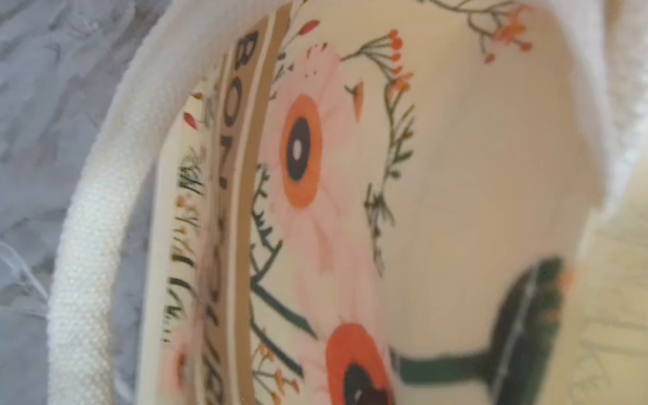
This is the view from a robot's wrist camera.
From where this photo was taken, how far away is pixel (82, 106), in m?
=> Approximately 0.342m.
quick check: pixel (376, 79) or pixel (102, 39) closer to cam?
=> Pixel (376, 79).
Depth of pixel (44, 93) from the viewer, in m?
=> Approximately 0.338m.
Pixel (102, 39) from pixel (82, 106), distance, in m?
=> Approximately 0.041m.
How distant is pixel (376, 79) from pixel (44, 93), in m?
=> Approximately 0.288m.
